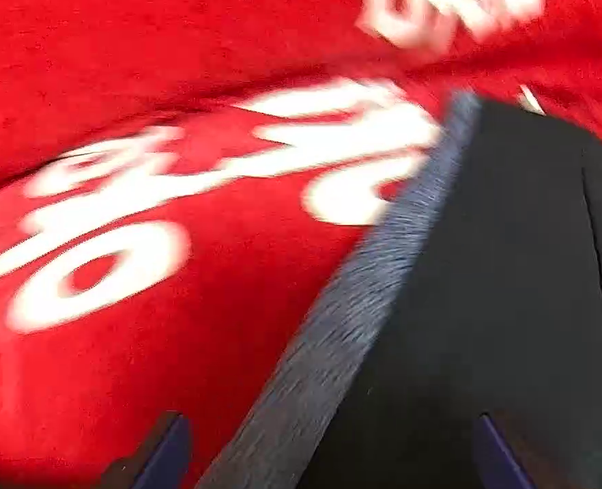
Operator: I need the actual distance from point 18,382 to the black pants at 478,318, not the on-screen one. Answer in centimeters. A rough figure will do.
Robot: 23 cm.
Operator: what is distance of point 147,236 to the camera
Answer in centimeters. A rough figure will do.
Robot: 23 cm.
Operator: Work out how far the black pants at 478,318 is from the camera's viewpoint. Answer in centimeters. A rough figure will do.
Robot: 16 cm.
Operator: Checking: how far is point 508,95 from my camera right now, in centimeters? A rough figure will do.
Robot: 31 cm.
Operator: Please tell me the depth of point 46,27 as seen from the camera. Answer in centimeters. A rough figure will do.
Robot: 23 cm.
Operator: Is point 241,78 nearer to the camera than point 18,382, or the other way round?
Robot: Point 18,382.
